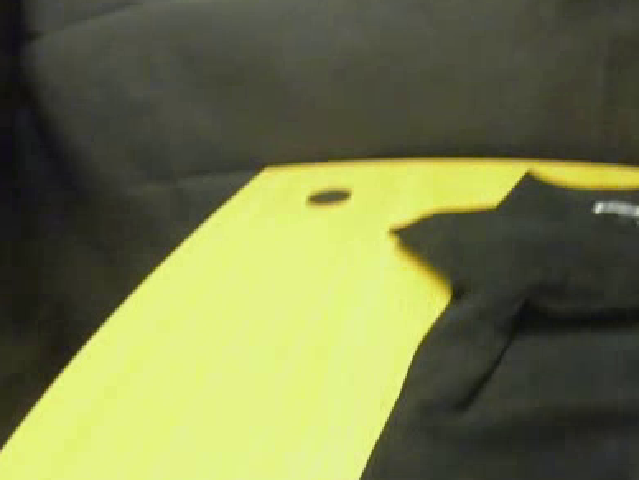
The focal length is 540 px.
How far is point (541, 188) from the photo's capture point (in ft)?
1.492

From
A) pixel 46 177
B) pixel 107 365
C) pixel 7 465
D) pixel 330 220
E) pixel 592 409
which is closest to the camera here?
pixel 592 409

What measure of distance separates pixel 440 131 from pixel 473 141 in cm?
4.7

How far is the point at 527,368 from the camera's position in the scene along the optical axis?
0.256m

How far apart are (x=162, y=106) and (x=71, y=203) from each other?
0.826ft

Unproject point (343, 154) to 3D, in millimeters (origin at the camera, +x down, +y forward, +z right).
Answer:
(-140, 740, 30)

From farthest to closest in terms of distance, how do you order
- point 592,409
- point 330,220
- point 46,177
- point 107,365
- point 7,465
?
point 46,177
point 330,220
point 107,365
point 7,465
point 592,409

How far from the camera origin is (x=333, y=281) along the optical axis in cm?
39.8

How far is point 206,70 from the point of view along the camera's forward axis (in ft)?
2.414

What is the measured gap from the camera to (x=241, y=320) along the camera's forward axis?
1.200 feet

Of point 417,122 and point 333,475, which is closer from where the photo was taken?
point 333,475

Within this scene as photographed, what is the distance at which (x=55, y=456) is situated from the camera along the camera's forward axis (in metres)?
0.265

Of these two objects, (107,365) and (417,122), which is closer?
(107,365)

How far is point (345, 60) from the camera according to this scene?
692 mm

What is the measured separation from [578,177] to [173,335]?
18.70 inches

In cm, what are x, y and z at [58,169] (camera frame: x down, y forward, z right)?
(-16.4, 82.6, -45.2)

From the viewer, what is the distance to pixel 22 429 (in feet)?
0.966

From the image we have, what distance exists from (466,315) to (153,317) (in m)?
0.240

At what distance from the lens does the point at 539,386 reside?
23.9 centimetres

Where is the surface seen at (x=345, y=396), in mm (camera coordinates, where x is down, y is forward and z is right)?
(97, 275, 13)

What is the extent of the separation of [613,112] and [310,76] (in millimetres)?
415

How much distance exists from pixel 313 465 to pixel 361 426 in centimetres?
3.6
